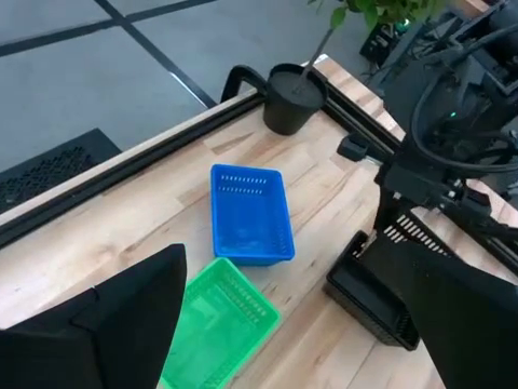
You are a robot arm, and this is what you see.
Input: The green basket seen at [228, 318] — left of the gripper or not? Reply YES or NO.
Output: YES
Input: Check the wrist cam and decide if the hand goes up or down to aim at the green basket.
Output: Down
Input: Suppose you drive the end effector forward by 0.4m. Would you still come up short of the green basket? Reply YES or NO.
Output: NO
